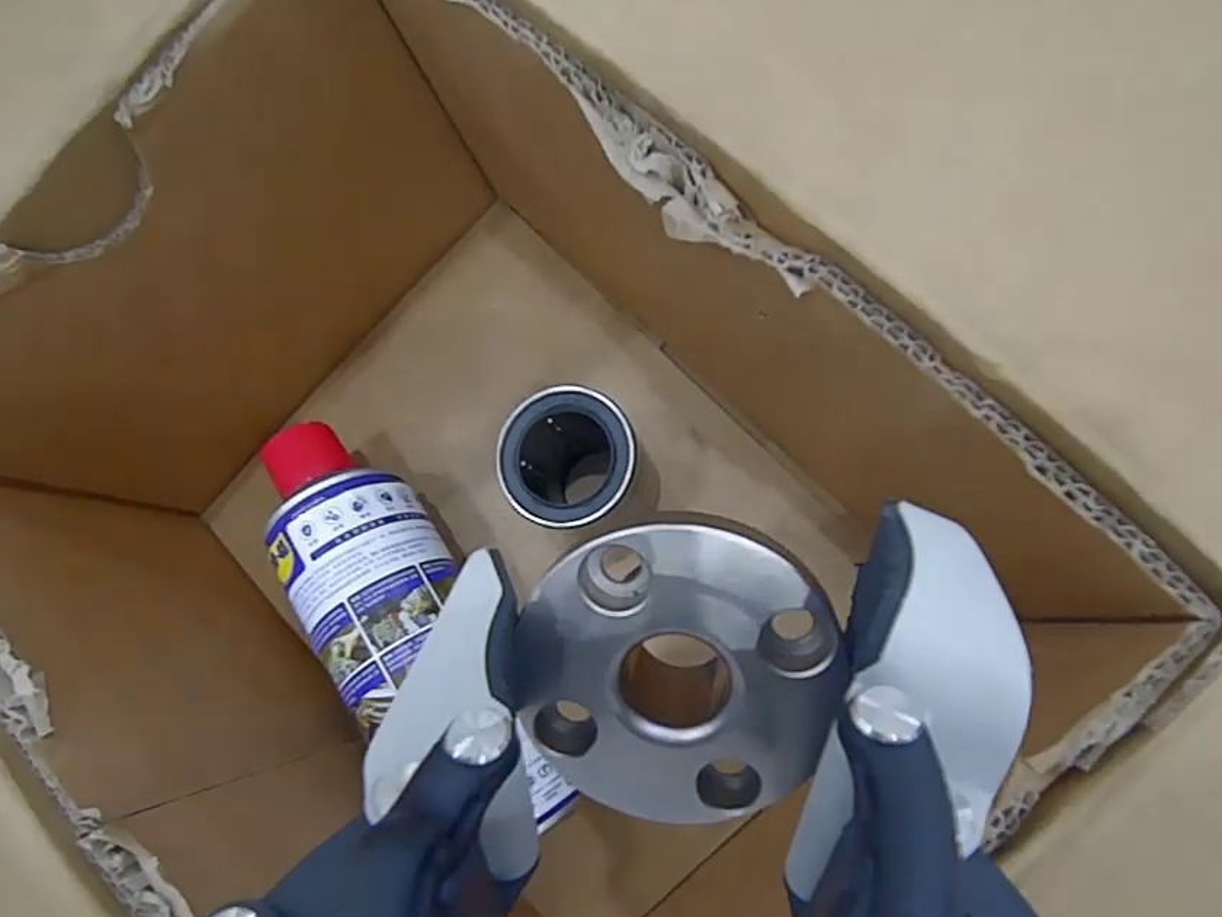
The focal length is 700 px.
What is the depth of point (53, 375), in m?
0.238
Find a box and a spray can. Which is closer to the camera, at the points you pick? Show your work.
Box: pixel (1068, 189), depth ≈ 13.7 cm
Spray can: pixel (363, 568), depth ≈ 26.4 cm
Comparison: 13.7 < 26.4
Answer: box
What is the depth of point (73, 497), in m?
0.278
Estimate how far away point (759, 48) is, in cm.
15.4
